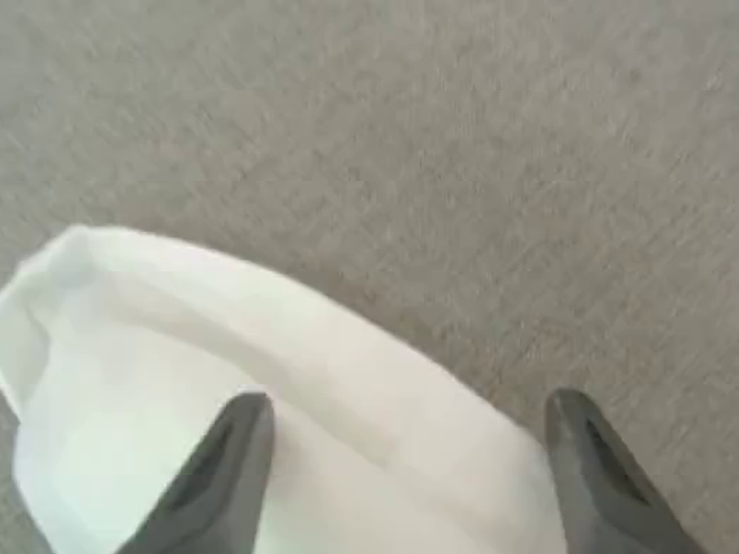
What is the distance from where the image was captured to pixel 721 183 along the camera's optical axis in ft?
0.53

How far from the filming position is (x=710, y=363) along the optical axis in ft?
0.48

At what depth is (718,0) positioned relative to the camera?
18.4cm

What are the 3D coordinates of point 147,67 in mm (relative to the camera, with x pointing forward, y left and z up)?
(197, 61, 57)

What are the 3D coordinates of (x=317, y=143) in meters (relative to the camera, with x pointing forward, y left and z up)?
(0.178, 0.013, 0.033)

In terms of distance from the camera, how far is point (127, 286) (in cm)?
14.6

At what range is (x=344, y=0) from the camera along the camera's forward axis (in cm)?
19.8

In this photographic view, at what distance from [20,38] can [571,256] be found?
16.8 cm

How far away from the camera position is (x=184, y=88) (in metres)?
0.19

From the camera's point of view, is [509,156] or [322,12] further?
[322,12]

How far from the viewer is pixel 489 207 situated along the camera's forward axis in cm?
16.5

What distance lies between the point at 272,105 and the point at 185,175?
2.9 centimetres

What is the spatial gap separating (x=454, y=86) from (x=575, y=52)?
0.111ft

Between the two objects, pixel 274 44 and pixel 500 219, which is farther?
pixel 274 44

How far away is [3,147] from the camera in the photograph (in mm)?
192

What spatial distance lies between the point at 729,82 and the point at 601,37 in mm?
35
